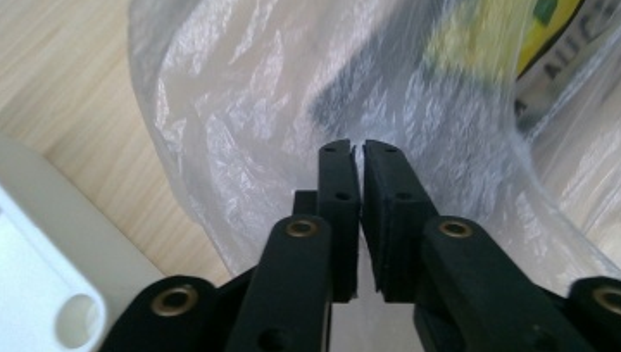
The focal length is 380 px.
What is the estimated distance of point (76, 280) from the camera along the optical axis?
0.122 m

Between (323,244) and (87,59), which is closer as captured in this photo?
(323,244)

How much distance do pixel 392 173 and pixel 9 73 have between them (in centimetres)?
31.7

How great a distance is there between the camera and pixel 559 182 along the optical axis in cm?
16.5

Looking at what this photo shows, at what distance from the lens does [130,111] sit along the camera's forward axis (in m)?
0.245

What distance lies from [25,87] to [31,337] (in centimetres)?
17.2

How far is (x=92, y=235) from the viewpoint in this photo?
0.176 metres

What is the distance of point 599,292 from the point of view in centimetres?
5.8

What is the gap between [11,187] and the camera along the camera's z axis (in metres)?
0.154

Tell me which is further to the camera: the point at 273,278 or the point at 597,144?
the point at 597,144

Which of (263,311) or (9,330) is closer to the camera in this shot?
(263,311)

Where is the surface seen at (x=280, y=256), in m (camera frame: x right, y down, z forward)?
(-0.005, 0.014, 0.068)

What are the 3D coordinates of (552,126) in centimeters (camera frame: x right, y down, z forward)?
(11.2, -2.3, 16.6)

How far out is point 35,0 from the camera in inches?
11.98

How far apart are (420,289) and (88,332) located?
101 mm

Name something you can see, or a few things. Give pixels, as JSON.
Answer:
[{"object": "yellow packet", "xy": [518, 25]}]

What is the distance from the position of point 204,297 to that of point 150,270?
0.150 metres

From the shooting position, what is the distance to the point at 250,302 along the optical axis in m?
0.057
